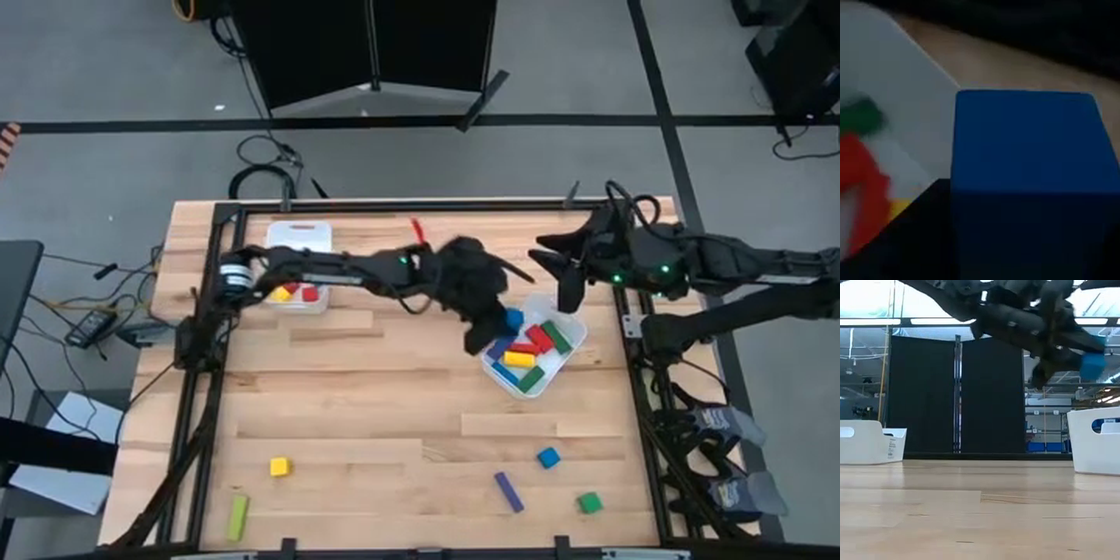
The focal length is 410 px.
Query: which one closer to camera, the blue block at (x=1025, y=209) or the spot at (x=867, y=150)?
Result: the blue block at (x=1025, y=209)
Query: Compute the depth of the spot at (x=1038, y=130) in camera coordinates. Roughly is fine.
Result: 8 cm
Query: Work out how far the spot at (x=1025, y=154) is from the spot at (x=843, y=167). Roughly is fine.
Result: 19 cm
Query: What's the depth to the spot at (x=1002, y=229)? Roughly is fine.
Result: 8 cm
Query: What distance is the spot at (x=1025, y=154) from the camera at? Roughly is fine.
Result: 8 cm
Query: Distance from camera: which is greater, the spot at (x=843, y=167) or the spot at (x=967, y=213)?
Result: the spot at (x=843, y=167)
